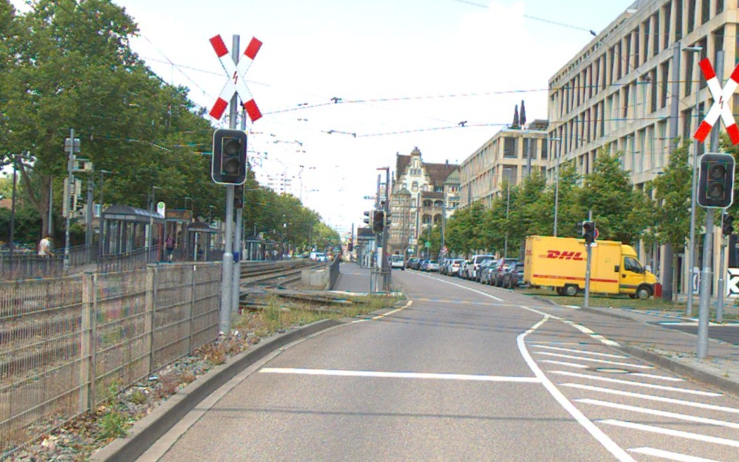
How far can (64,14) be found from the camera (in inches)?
3091

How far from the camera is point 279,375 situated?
1368 cm

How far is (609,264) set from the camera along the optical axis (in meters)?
56.1

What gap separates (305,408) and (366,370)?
3503 millimetres

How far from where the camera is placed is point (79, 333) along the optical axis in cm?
842

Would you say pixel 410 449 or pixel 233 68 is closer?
pixel 410 449

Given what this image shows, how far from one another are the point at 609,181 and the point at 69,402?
54979 mm

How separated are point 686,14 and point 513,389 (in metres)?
62.8

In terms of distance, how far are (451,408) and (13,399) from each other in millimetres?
5175

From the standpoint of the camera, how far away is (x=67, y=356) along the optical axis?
8.05 m

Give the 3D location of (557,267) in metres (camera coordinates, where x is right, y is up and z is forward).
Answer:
(9.36, -1.75, 56.01)

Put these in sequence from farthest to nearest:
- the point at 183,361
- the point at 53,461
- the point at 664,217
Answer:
the point at 664,217
the point at 183,361
the point at 53,461

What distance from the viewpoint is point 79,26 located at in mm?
79865

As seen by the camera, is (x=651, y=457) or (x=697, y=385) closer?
(x=651, y=457)

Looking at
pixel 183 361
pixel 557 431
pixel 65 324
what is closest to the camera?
pixel 65 324

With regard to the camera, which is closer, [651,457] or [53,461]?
[53,461]

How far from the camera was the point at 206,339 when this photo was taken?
14915 millimetres

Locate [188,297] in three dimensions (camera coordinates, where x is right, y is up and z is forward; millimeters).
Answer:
(-2126, -744, 13495)

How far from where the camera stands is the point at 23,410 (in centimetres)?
703

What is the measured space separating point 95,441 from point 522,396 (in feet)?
17.2

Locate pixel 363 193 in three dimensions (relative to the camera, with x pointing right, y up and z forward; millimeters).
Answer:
(-229, 1428, 46083)

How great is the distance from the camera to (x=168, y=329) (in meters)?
12.1

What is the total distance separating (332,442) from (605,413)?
324 centimetres
